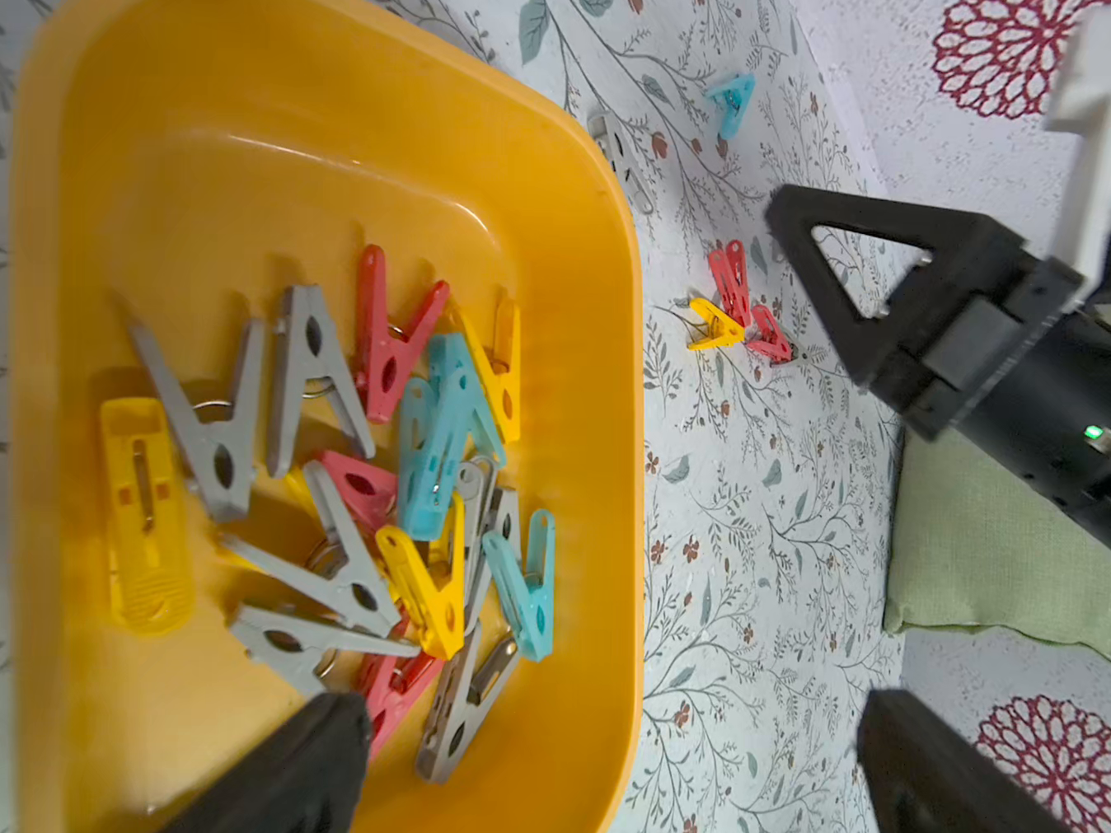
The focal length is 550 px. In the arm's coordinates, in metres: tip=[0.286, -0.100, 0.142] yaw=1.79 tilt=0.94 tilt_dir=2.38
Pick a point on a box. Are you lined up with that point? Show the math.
Box: at (388, 466)
Where the gripper would land if it went straight down: (351, 585)
Gap right in the picture ~ 0.021 m
Gap up in the picture ~ 0.030 m
Picture right, in the arm's axes = (cos(yaw), sin(yaw)) = (cos(1.79), sin(1.79)) = (-0.217, 0.976)
Picture up, in the arm's axes = (-sin(yaw), cos(yaw)) = (-0.976, -0.217)
Move = gap right * picture right + gap up * picture up = 0.021 * (-0.217, 0.976) + 0.030 * (-0.976, -0.217) = (-0.034, 0.014) m
New position = tip + move = (0.286, -0.100) + (-0.034, 0.014) = (0.252, -0.086) m
Length of the move = sqrt((-0.034)**2 + 0.014**2) = 0.037 m
Lined up (within 0.02 m)? 0.037 >= 0.02, so no
